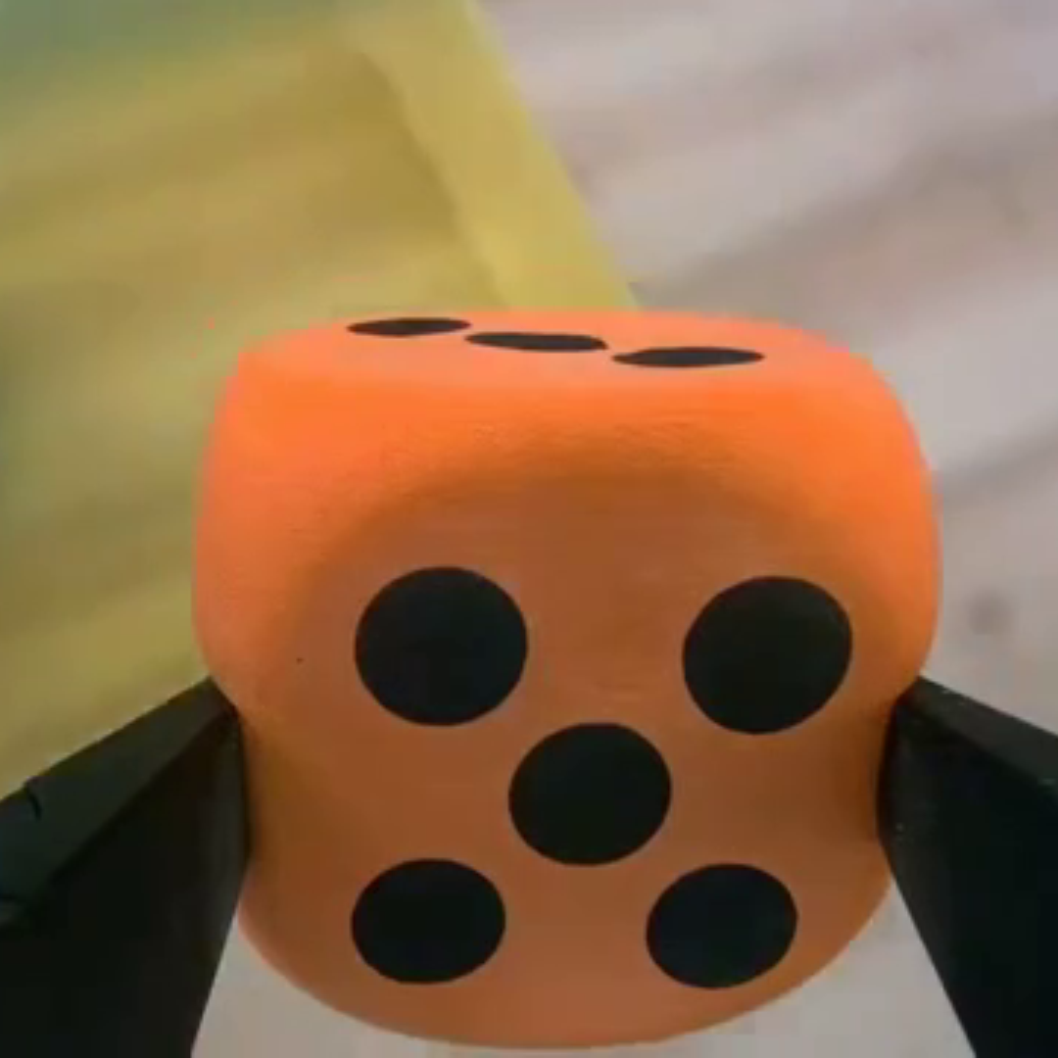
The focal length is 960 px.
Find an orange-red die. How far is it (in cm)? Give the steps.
Position in the image: (568, 586)
Opposite edges: (216, 678), (912, 678)
Size in the image = 912 - 216 = 696 px
True size ≈ 6.9 cm
Depth = focal length · true size / size in the image = 960 · 6.9 / 696 = 9.5 cm
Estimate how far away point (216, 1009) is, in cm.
27.0
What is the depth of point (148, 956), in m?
0.076
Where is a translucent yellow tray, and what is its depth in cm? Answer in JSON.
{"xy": [183, 174], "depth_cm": 28.5}
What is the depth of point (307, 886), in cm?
9.7
